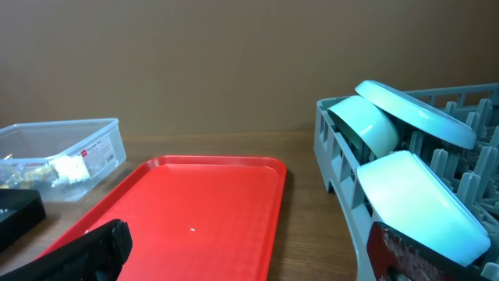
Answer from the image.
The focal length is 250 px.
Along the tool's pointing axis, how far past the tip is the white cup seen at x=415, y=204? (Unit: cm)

8.8 cm

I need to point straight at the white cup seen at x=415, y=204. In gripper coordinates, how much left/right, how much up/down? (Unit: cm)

right by 13.2 cm, down by 5.7 cm

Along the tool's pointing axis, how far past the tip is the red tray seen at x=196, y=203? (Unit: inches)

10.0 in

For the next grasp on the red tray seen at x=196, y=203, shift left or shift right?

left

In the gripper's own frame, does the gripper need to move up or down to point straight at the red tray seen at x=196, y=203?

down

